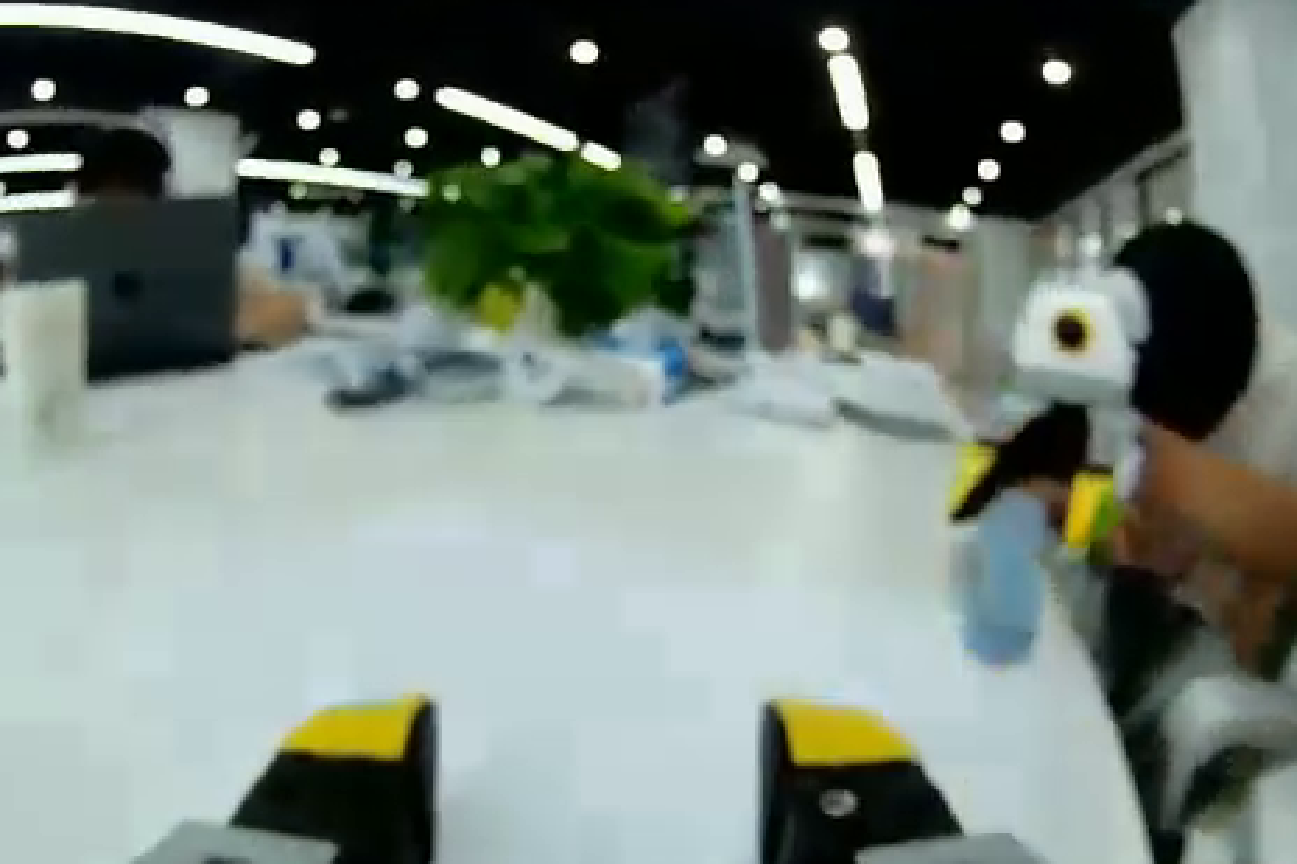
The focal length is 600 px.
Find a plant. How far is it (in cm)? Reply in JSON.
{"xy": [585, 233], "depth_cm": 55.1}
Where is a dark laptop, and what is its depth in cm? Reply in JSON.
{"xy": [152, 261], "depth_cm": 54.9}
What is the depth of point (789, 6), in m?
2.978
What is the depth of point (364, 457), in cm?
37.8
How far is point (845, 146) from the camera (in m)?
4.936
